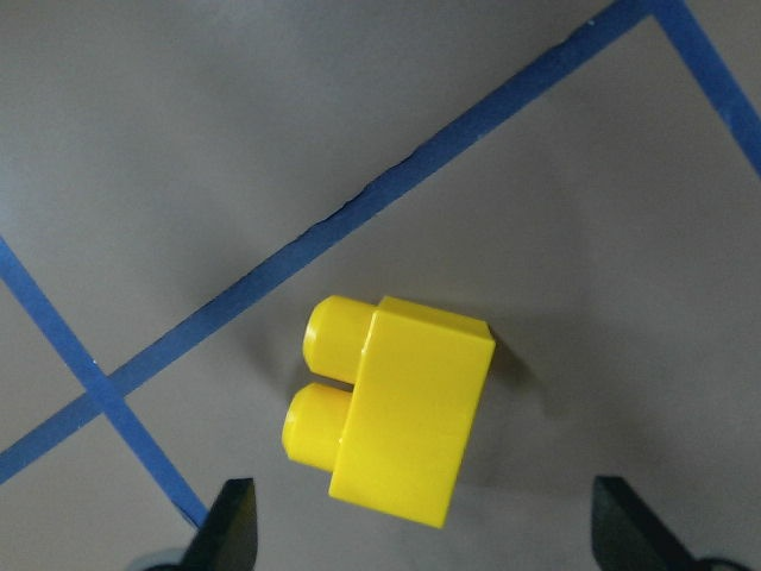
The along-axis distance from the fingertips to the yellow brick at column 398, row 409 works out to 1.1 centimetres.
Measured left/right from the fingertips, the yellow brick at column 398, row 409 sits 0.8 centimetres left.
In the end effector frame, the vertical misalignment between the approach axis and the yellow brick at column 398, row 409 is 1.9 centimetres up.
